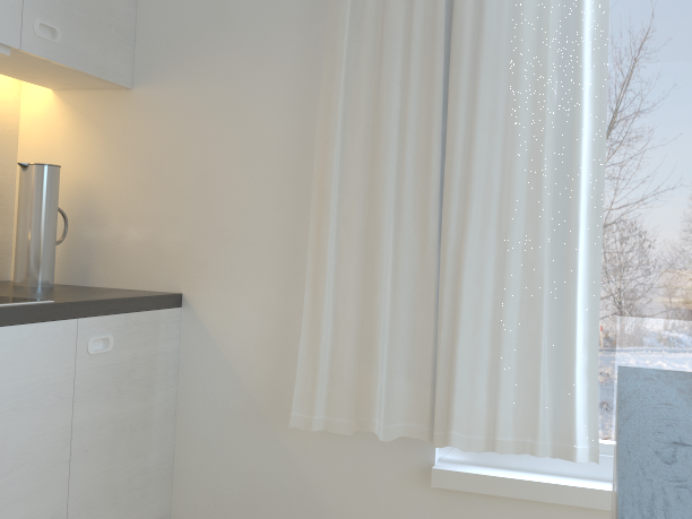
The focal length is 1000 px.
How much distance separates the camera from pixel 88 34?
2.68 metres

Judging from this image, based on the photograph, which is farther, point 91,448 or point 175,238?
point 175,238

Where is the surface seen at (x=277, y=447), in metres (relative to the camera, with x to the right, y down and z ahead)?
(-0.19, 0.53, 2.83)

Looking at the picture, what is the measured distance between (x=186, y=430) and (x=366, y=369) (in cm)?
61

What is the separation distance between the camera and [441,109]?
263 cm

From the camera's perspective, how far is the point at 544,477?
2651mm

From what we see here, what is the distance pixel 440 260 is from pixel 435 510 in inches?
26.5

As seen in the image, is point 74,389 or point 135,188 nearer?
point 74,389

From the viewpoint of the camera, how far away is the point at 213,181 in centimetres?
288

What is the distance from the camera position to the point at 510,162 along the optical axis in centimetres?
256

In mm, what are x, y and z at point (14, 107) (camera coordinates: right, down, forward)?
(-1028, -469, 3014)

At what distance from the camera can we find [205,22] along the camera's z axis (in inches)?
114

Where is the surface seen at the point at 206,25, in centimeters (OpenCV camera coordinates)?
(-41, -68, 288)

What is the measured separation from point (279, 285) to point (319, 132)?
1.46 ft

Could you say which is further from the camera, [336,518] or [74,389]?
[336,518]

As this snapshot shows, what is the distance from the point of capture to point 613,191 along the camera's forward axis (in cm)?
269

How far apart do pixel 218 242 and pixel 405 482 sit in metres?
0.84

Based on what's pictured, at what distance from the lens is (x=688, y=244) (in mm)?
2646

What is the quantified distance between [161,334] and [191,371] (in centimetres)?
18

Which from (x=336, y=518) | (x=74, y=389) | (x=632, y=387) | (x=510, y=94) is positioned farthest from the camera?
(x=336, y=518)

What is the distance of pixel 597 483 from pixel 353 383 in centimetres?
66

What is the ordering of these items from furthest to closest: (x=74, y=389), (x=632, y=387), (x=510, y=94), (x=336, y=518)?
(x=336, y=518) > (x=510, y=94) > (x=74, y=389) > (x=632, y=387)

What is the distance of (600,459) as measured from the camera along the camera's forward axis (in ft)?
8.76
